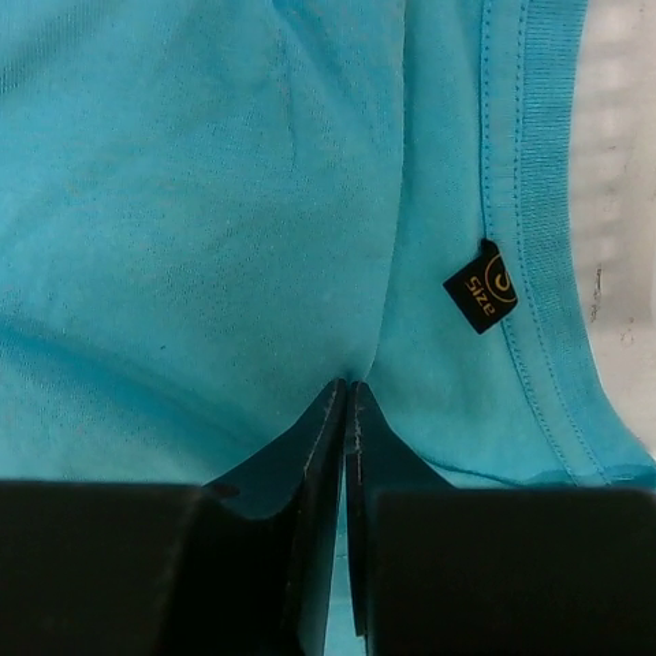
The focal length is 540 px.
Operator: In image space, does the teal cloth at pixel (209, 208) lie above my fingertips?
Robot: yes
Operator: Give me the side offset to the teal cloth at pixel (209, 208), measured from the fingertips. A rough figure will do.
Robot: 3 centimetres left
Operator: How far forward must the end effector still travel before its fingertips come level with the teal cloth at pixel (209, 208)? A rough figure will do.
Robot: 2 centimetres
